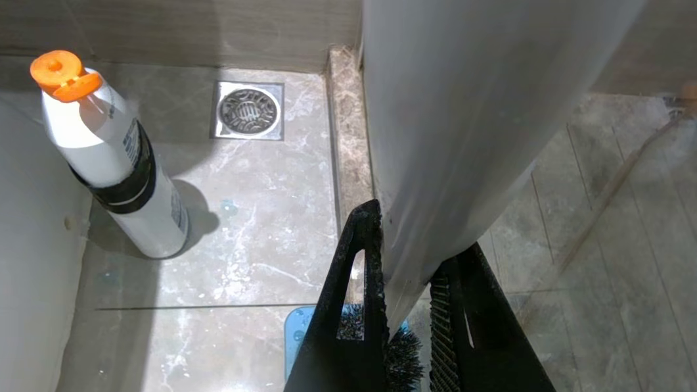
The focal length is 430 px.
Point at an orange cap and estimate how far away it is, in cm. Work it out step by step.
Location: (61, 76)
Endpoints: (40, 56), (87, 95)
Span in pixels = √((87 - 40)² + (95 - 56)²) = 61 px
True span ≈ 4.3 cm
Distance from the camera = focal length · true span / span in pixels = 430 · 4.3 / 61 = 30.3 cm
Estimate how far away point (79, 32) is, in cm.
54.7
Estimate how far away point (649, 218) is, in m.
0.640
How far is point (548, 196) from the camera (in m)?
0.626
